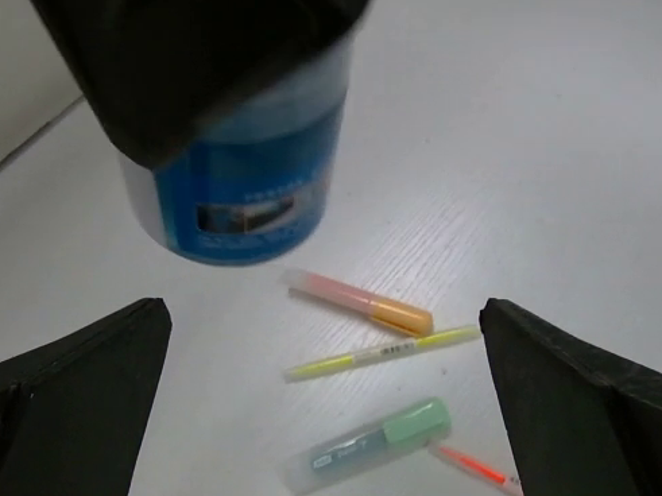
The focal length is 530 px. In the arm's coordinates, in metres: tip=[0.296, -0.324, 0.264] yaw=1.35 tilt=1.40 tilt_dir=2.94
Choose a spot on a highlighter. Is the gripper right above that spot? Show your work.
Highlighter: pixel (399, 316)
Going straight down, the gripper lands at: (388, 444)
Error right in the picture ~ 0.013 m
Error up in the picture ~ 0.087 m
Picture right, in the arm's axes = (cos(yaw), sin(yaw)) = (cos(1.35), sin(1.35)) = (0.219, 0.976)
Picture up, in the arm's axes = (-sin(yaw), cos(yaw)) = (-0.976, 0.219)
Move = error right * picture right + error up * picture up = 0.013 * (0.219, 0.976) + 0.087 * (-0.976, 0.219) = (-0.082, 0.032) m
New position = tip + move = (0.296, -0.324) + (-0.082, 0.032) = (0.214, -0.292) m
Distance to move = sqrt((-0.082)**2 + 0.032**2) = 0.088 m
Lined up (within 0.02 m)? 0.088 >= 0.02, so no
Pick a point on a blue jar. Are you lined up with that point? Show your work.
Blue jar: pixel (240, 198)
Going straight down, the gripper lands at: (388, 444)
Error right in the picture ~ -0.015 m
Error up in the picture ~ 0.017 m
Picture right, in the arm's axes = (cos(yaw), sin(yaw)) = (cos(1.35), sin(1.35)) = (0.219, 0.976)
Picture up, in the arm's axes = (-sin(yaw), cos(yaw)) = (-0.976, 0.219)
Move = error right * picture right + error up * picture up = -0.015 * (0.219, 0.976) + 0.017 * (-0.976, 0.219) = (-0.020, -0.011) m
New position = tip + move = (0.296, -0.324) + (-0.020, -0.011) = (0.276, -0.335) m
Distance to move = sqrt((-0.020)**2 + (-0.011)**2) = 0.023 m
Lined up (within 0.02 m)? 0.023 >= 0.02, so no
